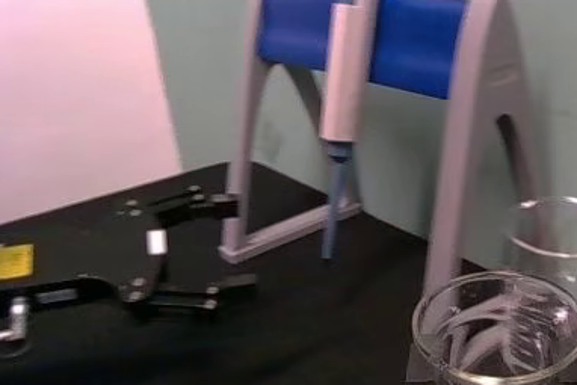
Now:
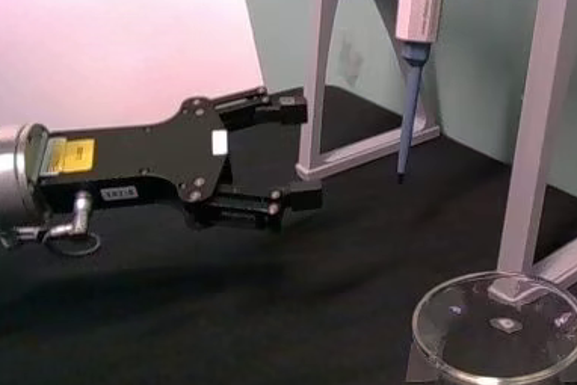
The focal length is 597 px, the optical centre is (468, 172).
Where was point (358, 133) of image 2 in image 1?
[282, 212]
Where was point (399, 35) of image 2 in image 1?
[325, 135]
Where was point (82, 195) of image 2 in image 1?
[19, 300]
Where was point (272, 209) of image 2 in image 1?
[210, 304]
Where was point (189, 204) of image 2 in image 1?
[128, 303]
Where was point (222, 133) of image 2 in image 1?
[160, 233]
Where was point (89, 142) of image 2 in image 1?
[27, 248]
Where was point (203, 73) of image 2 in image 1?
[115, 149]
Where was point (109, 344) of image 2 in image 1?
out of view
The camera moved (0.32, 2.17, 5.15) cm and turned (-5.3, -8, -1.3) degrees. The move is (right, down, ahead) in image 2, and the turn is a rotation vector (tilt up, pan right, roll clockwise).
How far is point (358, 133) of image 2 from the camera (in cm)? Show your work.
Match in image 1: (282, 212)
Lens distortion: small
With the camera's turn undone = (282, 212) rotated by (5.3, 8, 1.3) degrees = (370, 153)
Disparity in y = 153 - 133 = 20 px
Pixels from centre = 153 - 172 = -19 px
Depth = (focal length * move down - pixels from centre * move ahead) / disparity = (597 * 2.17 - (-19) * 5.15) / 20 = (1295.49 - (-97.85)) / 20 = 1393.34 / 20 = 69.7 cm
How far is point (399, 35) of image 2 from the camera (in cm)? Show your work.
Match in image 1: (325, 135)
Lens distortion: small
With the camera's turn undone = (325, 135) rotated by (5.3, 8, 1.3) degrees = (411, 78)
Disparity in y = 78 - 35 = 43 px
Pixels from centre = 78 - 172 = -94 px
Depth = (focal length * move down - pixels from centre * move ahead) / disparity = (597 * 2.17 - (-94) * 5.15) / 43 = (1295.49 - (-484.1)) / 43 = 1779.59 / 43 = 41.4 cm
